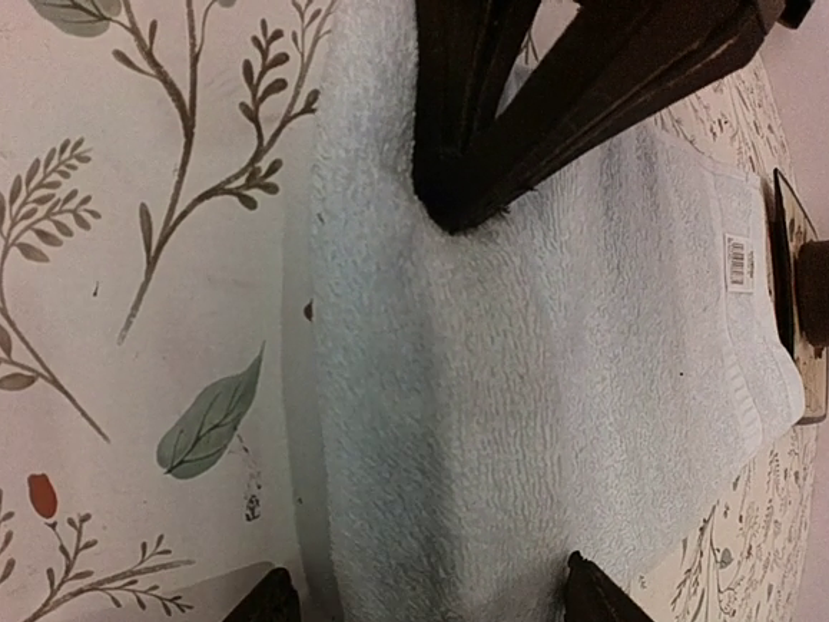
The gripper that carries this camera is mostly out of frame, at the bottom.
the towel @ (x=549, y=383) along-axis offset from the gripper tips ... 1.7 inches
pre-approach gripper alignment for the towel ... Right 1.2 inches, then up 1.0 inches
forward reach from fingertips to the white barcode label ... 6.2 inches
